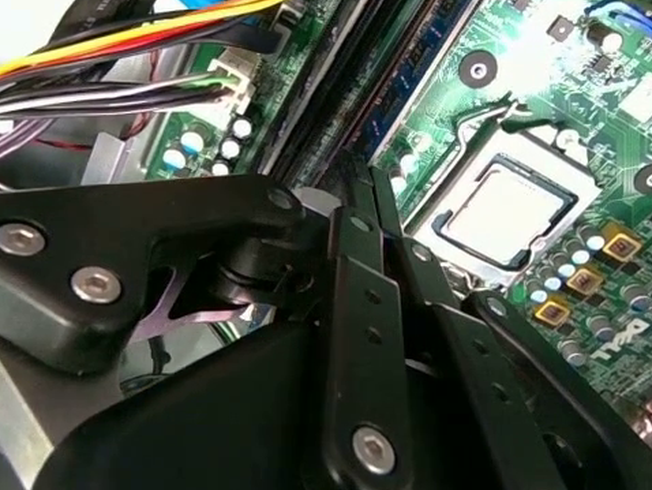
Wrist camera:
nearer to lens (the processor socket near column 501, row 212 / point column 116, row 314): point column 116, row 314
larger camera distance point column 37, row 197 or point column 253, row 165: point column 253, row 165
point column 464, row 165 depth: 0.184 m
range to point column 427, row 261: 0.133 m
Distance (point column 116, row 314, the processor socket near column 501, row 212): 0.151 m
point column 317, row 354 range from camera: 0.084 m
